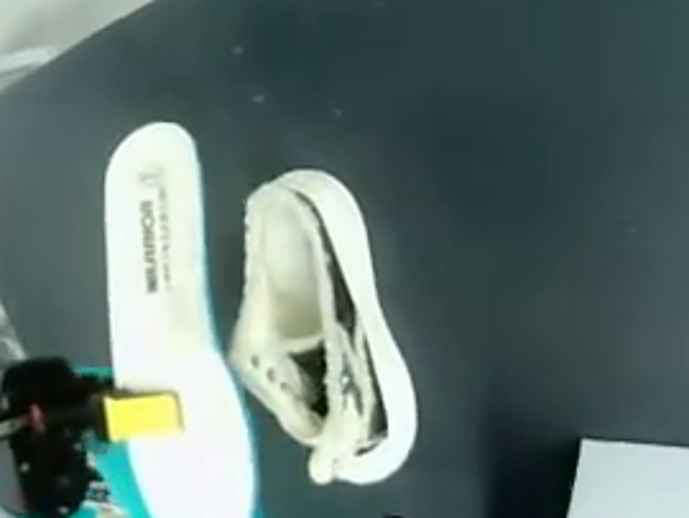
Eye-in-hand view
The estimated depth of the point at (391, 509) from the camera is 503 mm.
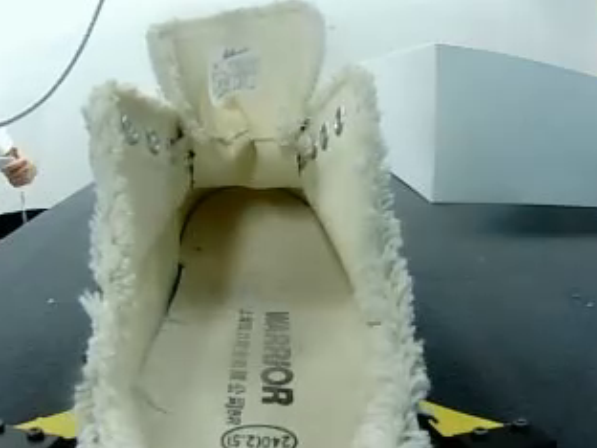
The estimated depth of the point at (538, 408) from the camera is 112 mm.
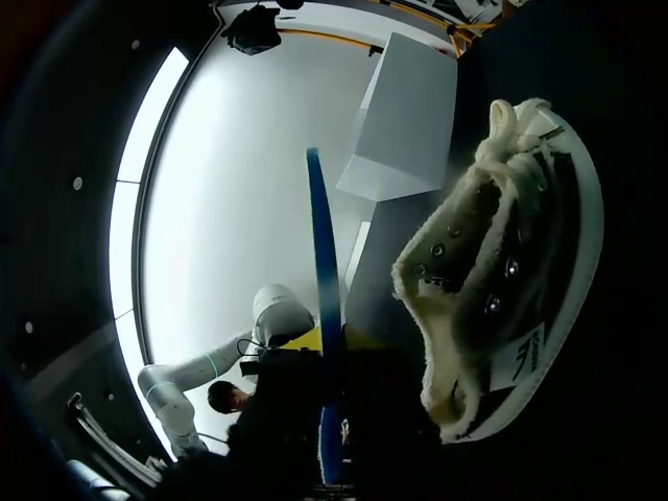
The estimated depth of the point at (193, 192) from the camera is 1464 mm.
